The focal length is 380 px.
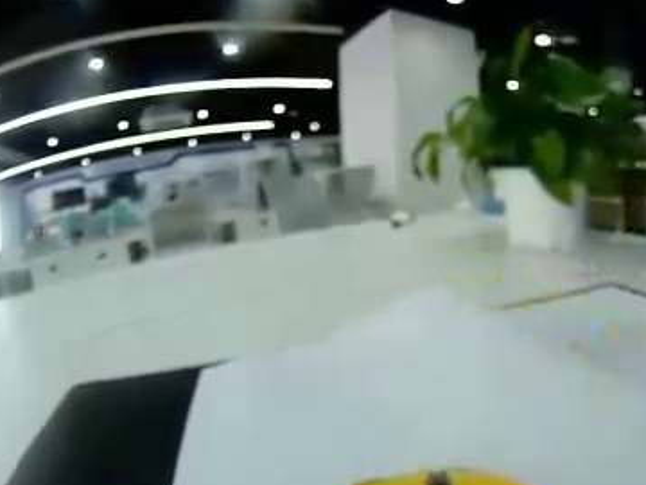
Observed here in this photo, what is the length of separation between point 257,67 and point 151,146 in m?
1.74

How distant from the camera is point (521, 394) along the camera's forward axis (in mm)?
161

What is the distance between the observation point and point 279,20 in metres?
3.57

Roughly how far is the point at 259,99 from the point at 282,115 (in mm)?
423

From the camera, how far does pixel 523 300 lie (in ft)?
0.97

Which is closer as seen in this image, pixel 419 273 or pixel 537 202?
pixel 419 273

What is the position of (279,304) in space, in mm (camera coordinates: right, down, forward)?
(-46, 61, 389)

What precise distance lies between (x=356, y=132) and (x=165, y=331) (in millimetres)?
3567

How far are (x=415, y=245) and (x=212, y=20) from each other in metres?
3.81

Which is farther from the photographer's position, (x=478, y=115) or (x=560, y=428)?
(x=478, y=115)

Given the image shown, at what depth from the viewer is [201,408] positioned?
0.20 metres

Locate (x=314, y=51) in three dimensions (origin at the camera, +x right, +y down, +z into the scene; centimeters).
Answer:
(-24.4, -243.2, 452.6)

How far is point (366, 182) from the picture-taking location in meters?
2.38

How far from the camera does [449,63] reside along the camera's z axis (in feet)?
10.86

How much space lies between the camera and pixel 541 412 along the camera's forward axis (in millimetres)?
142

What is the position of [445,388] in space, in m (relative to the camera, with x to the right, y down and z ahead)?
(0.061, 0.076, 0.181)

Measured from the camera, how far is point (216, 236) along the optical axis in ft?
8.50

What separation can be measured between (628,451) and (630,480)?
0.02 metres

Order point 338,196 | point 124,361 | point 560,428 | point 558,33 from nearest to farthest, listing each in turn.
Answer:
point 560,428
point 124,361
point 338,196
point 558,33

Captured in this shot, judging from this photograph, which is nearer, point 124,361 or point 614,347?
point 614,347

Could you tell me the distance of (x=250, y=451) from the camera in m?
0.15

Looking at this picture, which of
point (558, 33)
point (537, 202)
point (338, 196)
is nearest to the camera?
point (537, 202)

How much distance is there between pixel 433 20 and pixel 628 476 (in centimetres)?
394.7
